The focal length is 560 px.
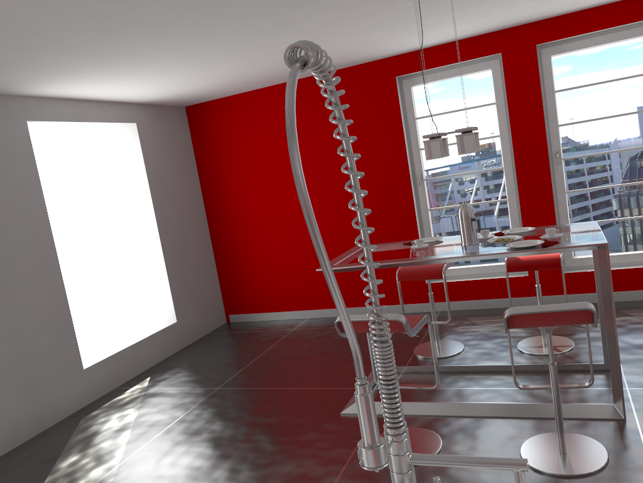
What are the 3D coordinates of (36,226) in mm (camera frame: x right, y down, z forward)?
(-2281, -123, 4461)

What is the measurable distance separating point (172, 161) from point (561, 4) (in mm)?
4064

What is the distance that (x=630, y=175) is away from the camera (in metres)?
5.00

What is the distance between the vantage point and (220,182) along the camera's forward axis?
6.46m

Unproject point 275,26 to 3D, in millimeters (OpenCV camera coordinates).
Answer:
(-301, -1418, 3682)

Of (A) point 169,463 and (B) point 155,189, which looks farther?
(B) point 155,189

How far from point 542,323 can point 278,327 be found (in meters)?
3.89

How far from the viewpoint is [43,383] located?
14.3 ft

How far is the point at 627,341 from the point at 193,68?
13.0 ft

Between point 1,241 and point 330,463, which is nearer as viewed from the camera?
point 330,463

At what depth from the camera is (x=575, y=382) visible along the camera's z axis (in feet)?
11.9

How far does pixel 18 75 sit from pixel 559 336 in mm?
4477

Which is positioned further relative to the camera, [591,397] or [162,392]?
[162,392]

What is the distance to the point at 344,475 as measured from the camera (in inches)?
118

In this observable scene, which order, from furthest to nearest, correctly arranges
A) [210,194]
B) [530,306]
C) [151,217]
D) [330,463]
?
[210,194] > [151,217] > [330,463] > [530,306]

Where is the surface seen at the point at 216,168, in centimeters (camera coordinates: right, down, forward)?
(-122, -85, 644)

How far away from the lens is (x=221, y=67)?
15.3 ft

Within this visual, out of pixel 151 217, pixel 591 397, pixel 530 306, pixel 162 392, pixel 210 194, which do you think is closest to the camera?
pixel 530 306

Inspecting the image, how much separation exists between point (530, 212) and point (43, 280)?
4.32 m

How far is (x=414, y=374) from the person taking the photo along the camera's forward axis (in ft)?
13.8

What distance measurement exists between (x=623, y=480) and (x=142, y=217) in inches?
190

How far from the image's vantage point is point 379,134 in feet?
18.6

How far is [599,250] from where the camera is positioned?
3.03 meters
